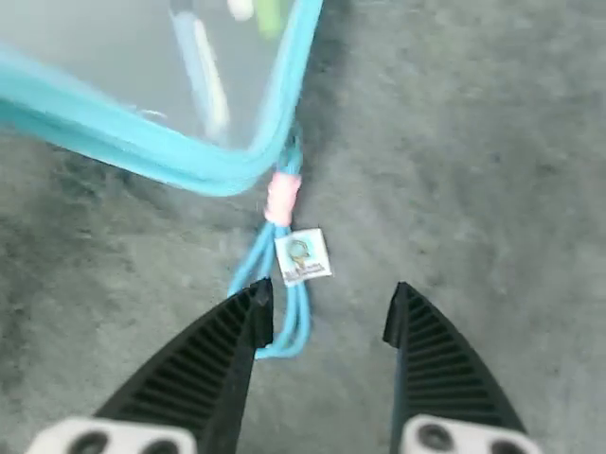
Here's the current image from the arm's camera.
How far is the small tag at 301,256 from where the picture was taken? Round it. Reply in plain English. -> Looks like 0.25 meters.
Please tell me the depth of point 501,42 as seen from the camera. Round it. Reply in plain English. -> Somewhere near 0.24 meters.
Less than 0.5 meters between the lens and point 15,348? -> Yes.
Along the viewing direction, how far away is point 491,310? Round it. Reply in plain English. -> The depth is 0.26 meters.
What distance separates point 110,390 from the camera? Round it. Reply in plain English. -> 0.26 meters or so.
What's the depth to point 346,192? Round it. Reply in plain English. -> 0.25 meters from the camera.
How far is point 198,277 from me, looking through this camera? Round it. Reply in plain English. -> 0.25 meters.
